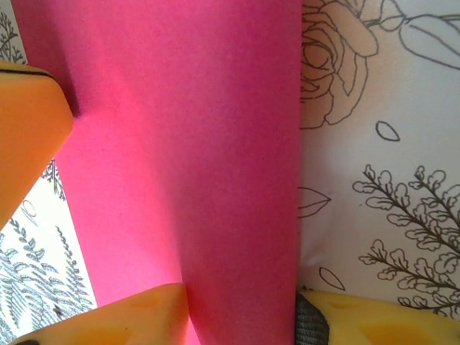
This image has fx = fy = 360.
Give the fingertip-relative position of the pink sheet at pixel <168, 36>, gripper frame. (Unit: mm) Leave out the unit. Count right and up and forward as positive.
[-15, 64, 2]

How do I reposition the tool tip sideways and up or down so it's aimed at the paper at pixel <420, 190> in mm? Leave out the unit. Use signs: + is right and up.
[30, 40]

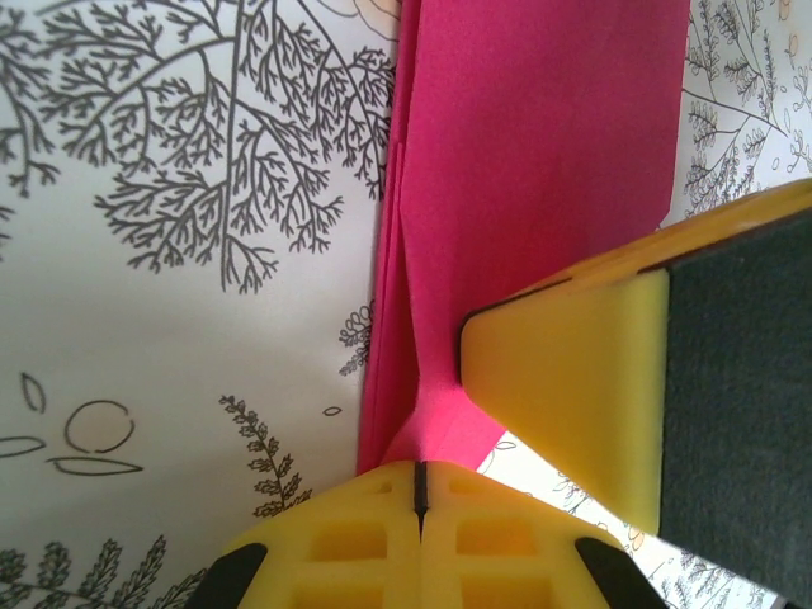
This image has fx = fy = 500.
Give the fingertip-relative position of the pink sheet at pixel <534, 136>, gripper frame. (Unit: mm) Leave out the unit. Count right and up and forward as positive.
[24, 59, 37]

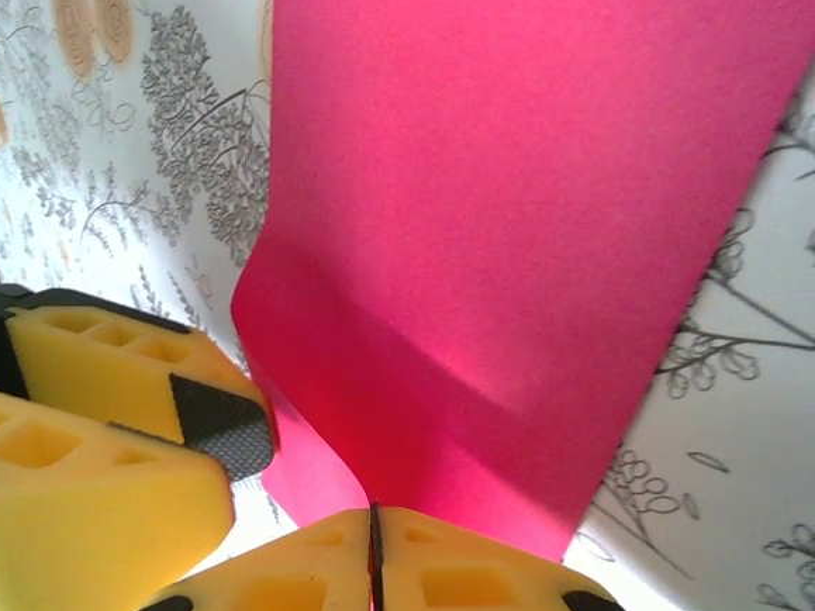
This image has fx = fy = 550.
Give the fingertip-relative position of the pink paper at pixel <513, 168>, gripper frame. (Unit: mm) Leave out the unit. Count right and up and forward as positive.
[21, 58, 15]

